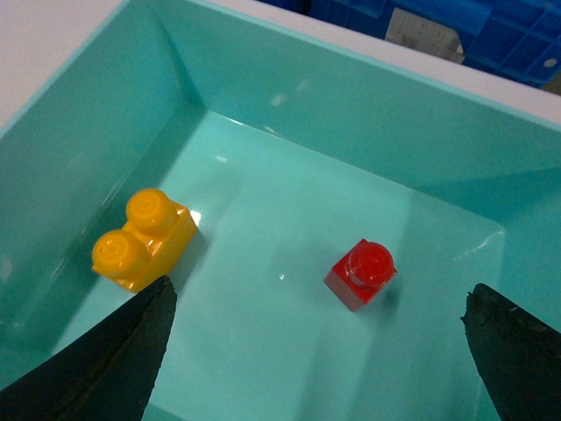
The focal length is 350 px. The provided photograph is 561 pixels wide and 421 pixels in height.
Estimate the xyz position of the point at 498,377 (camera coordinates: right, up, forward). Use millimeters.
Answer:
(53, -40, 88)

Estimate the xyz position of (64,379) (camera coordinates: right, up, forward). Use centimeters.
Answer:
(-4.0, -2.9, 6.4)

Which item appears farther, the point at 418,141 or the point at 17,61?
the point at 17,61

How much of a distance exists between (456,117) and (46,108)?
0.737ft

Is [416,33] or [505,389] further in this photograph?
[416,33]

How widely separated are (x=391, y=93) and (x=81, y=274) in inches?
9.01

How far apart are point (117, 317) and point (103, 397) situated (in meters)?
0.017

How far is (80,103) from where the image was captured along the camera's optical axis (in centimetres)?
20.0

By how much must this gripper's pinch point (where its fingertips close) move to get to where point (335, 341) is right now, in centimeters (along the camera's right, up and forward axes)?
(2.4, -5.9, 13.3)

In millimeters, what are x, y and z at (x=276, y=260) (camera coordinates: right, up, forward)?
(-7, -30, 252)

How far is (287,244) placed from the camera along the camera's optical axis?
25.7 cm

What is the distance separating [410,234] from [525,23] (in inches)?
10.07

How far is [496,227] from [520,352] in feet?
0.715

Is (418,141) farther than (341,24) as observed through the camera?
No

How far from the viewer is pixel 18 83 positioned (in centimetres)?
30.6

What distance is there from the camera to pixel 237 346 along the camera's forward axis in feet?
0.755

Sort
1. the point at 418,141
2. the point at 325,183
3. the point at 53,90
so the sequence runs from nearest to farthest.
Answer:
the point at 53,90
the point at 418,141
the point at 325,183

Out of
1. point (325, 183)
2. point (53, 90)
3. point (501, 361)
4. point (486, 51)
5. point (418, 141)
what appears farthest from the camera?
point (486, 51)

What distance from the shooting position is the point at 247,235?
25.8 cm

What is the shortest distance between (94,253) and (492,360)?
0.620ft

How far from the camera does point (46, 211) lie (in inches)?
8.05

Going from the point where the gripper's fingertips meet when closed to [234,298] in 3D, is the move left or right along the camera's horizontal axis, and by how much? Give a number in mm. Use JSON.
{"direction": "left", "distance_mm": 44}

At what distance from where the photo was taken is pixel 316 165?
0.924 feet

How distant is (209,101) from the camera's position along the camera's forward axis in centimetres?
28.1

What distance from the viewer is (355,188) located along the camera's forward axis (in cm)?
27.6

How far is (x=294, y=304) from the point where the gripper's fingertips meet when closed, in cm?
14.5

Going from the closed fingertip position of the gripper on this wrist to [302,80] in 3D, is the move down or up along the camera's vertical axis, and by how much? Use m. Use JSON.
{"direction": "up", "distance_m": 0.111}
